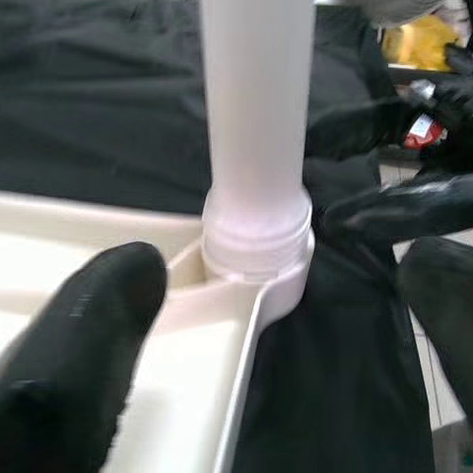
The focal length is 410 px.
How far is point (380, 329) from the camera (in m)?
0.181
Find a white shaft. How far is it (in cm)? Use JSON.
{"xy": [258, 39], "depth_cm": 12.8}
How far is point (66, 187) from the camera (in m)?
0.244
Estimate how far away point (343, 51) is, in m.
0.415
